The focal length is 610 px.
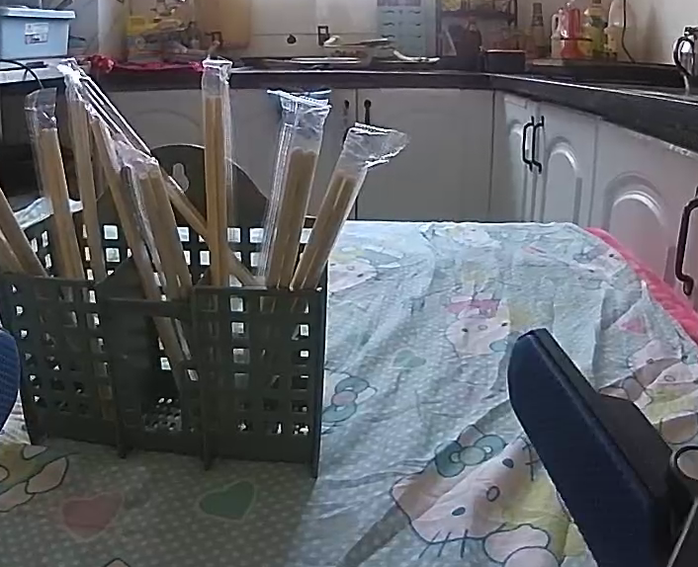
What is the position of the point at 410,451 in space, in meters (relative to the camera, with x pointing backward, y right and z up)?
(-0.329, 0.036, -0.094)

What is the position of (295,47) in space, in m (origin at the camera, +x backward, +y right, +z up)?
(-2.176, -0.195, 0.890)

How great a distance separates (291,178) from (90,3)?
6.772ft

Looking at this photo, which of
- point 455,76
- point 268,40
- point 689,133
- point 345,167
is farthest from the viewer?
point 268,40

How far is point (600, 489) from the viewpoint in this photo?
8.2cm

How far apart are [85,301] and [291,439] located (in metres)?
0.128

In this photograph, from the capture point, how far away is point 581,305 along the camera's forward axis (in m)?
0.505

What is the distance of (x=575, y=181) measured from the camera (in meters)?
1.064

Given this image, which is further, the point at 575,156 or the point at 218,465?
the point at 575,156

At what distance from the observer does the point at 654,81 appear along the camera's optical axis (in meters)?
1.168

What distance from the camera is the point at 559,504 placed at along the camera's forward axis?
282 mm

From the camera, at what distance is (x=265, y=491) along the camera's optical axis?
298 mm

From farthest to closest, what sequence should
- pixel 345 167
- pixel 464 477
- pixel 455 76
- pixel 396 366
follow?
pixel 455 76, pixel 396 366, pixel 464 477, pixel 345 167

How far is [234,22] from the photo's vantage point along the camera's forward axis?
2.105 metres

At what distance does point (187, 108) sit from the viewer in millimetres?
1729

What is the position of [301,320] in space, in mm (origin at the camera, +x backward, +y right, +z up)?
(-286, -22, -18)

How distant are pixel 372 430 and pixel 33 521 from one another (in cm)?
19.2

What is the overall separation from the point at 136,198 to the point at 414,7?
2.134m

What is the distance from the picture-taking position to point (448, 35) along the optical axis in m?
2.065

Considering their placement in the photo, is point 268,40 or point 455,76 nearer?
point 455,76

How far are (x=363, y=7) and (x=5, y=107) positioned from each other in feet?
4.451

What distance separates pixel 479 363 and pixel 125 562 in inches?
10.72

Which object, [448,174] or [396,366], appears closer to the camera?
[396,366]
